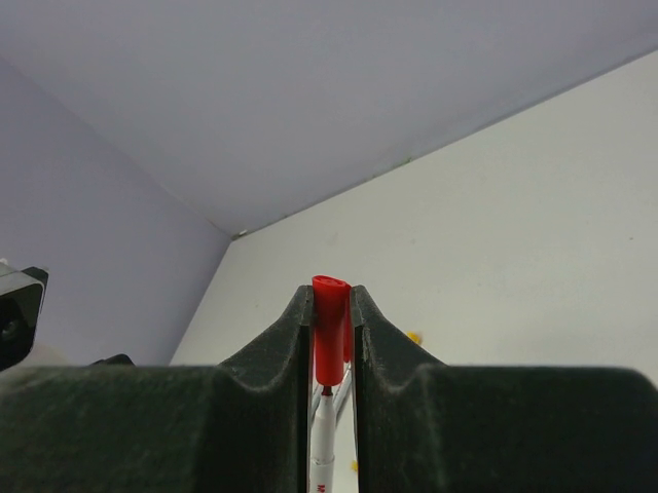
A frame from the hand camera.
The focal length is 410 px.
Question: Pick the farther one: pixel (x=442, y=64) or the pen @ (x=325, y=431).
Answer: Pixel (x=442, y=64) is farther.

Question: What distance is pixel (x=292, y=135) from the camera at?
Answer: About 702 millimetres from the camera.

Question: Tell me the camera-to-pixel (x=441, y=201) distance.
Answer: Roughly 527 millimetres.

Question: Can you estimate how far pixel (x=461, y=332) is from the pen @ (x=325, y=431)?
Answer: I get 260 millimetres.

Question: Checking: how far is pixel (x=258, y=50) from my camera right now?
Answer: It's about 593 millimetres away.

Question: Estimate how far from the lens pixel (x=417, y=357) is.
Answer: It's about 82 millimetres away.

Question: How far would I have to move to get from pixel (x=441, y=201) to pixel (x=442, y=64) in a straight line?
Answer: I get 191 millimetres.

